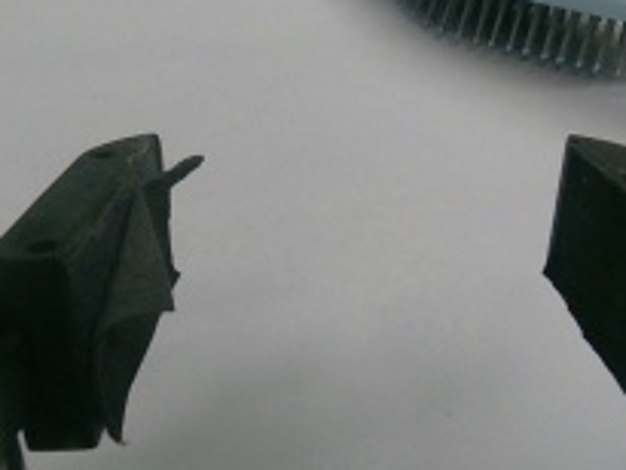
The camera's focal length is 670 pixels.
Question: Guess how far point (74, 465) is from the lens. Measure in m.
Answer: About 0.130 m.

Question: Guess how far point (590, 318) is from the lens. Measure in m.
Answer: About 0.100 m.

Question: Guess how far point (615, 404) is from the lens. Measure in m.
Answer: About 0.152 m.

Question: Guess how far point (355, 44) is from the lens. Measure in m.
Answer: About 0.238 m.

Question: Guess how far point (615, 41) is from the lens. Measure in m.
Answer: About 0.249 m.

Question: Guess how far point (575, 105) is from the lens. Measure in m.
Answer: About 0.229 m.

